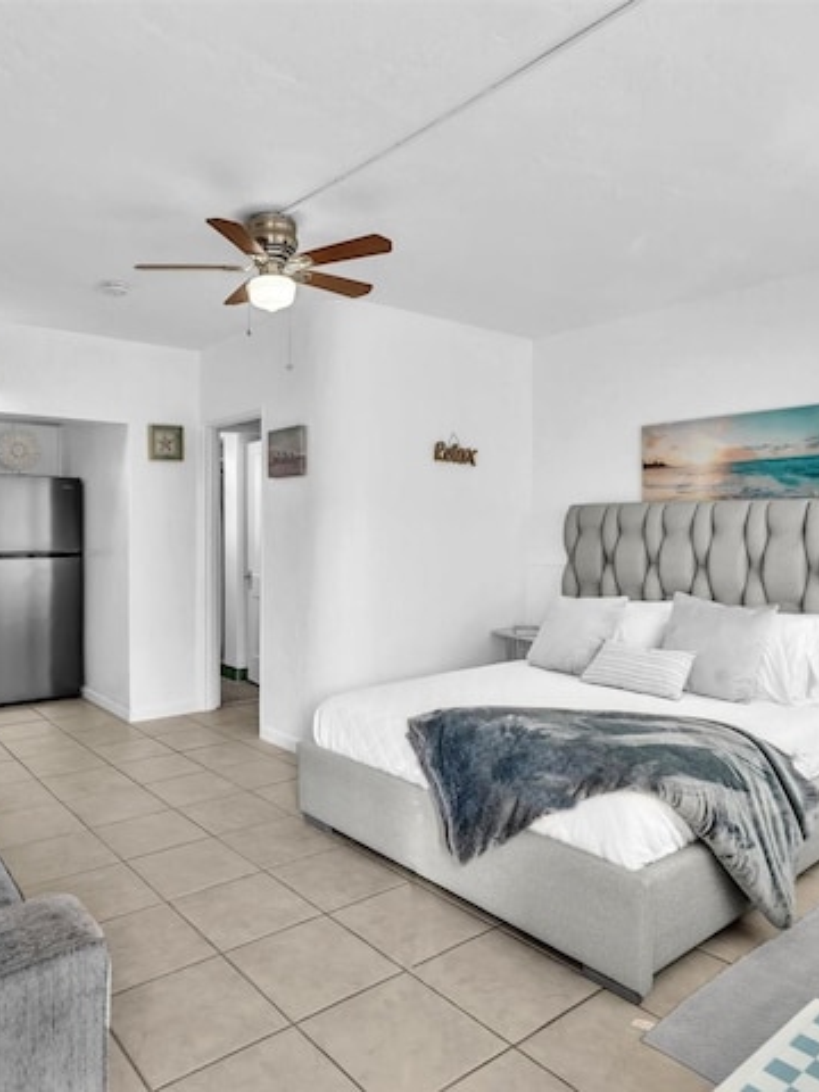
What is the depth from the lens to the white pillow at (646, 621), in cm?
390.6
